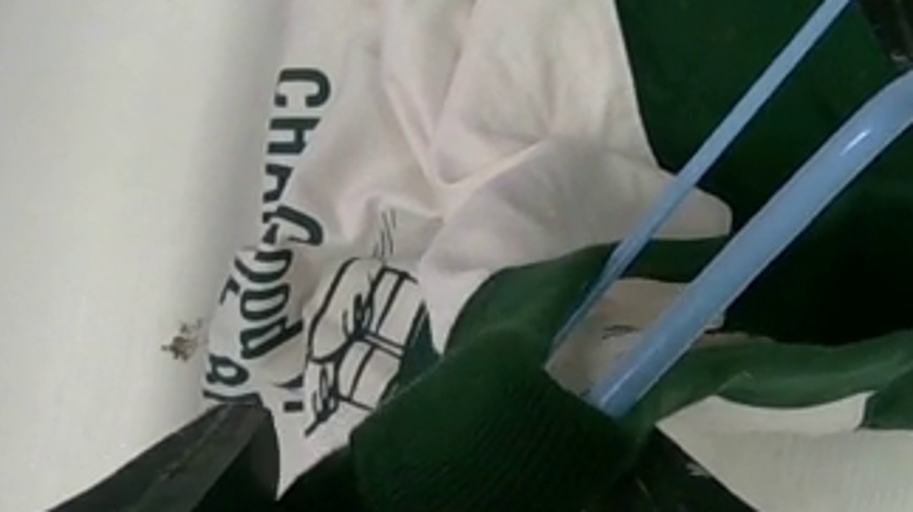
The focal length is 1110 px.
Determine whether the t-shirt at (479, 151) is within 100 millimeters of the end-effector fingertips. no
